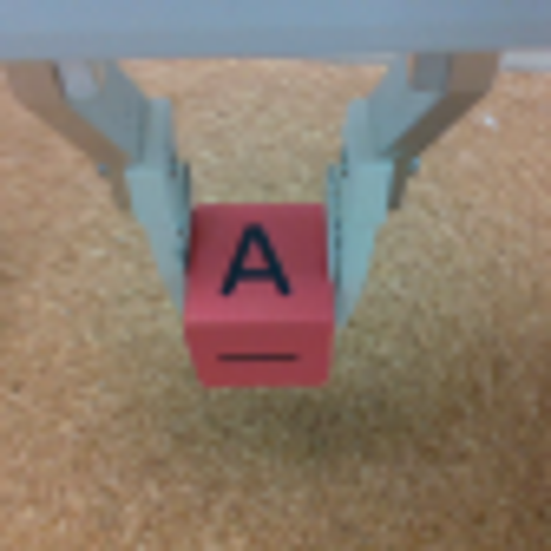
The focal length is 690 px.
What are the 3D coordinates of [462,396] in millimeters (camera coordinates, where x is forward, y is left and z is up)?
(254, -66, -44)

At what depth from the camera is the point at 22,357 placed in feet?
0.904

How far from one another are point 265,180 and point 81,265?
0.092m

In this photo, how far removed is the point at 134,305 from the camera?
287mm

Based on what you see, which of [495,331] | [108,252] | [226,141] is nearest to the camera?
[495,331]

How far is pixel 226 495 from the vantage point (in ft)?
0.784

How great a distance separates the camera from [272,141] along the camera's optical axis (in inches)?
13.32

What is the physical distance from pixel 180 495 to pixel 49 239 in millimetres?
135

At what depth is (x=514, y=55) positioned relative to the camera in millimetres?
357

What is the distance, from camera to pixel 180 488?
24.1 centimetres

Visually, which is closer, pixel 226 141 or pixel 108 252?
pixel 108 252

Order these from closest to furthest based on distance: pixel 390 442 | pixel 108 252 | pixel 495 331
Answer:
pixel 390 442 < pixel 495 331 < pixel 108 252

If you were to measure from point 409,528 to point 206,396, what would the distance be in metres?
0.086

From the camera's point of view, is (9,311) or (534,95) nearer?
(9,311)

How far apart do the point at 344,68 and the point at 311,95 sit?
0.087 ft

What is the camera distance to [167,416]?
257 mm

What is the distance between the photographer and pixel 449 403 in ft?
0.828

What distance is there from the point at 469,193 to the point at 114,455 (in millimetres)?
186

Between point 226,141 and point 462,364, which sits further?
point 226,141

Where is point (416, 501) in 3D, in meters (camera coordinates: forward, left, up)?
(0.233, -0.045, -0.076)

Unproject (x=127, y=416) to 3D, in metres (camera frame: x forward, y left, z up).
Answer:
(0.258, 0.057, -0.052)

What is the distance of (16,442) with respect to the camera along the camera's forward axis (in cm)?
25.5

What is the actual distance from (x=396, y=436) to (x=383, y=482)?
17 millimetres
